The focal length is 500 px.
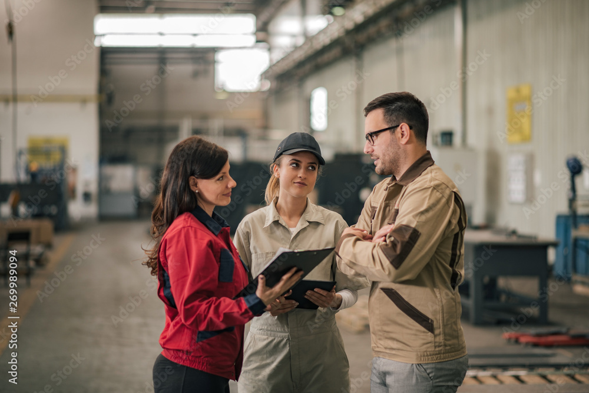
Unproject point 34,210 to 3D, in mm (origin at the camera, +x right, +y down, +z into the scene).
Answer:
(-8036, 446, 15344)

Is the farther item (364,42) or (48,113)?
(48,113)

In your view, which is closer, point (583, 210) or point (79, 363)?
point (79, 363)

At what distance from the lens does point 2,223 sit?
34.5ft

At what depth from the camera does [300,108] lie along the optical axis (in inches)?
822

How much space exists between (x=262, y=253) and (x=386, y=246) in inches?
26.8

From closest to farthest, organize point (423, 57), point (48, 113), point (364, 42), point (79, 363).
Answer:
1. point (79, 363)
2. point (423, 57)
3. point (364, 42)
4. point (48, 113)

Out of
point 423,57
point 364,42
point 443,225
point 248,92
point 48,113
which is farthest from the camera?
point 248,92

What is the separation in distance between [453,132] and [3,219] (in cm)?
1176

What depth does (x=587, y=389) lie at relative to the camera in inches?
155

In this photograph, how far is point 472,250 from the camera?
224 inches

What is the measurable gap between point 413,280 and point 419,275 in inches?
1.0

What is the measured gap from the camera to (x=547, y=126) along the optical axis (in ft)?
28.1

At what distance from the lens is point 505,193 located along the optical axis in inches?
379

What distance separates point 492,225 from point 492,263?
446 centimetres

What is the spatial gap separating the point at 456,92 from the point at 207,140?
9.91m

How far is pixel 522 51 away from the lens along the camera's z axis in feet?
29.5

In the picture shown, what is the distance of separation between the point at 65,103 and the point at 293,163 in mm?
19664

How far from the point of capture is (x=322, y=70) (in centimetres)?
1881

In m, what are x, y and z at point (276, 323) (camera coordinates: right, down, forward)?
(-0.07, 0.53, 2.06)

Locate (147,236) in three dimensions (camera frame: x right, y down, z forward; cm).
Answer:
(-436, 120, 1474)

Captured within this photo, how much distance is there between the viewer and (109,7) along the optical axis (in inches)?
840
